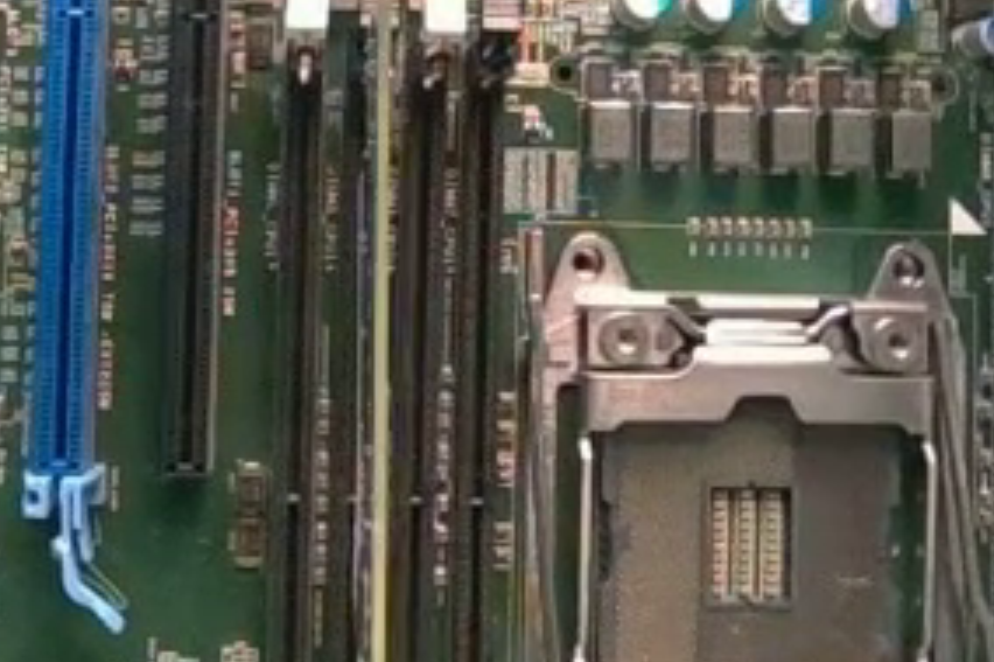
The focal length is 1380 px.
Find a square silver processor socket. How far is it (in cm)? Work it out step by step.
Pixel: (743, 530)
Edges: (538, 534), (961, 548)
Span in the image = √((961 − 538)² + (548 − 534)²) = 423 px
Physical span ≈ 7.3 cm
Distance = focal length × physical span / span in the image = 1380 × 7.3 / 423 = 23.8 cm
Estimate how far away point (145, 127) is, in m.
0.237
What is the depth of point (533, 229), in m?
0.235
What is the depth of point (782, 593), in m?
0.234
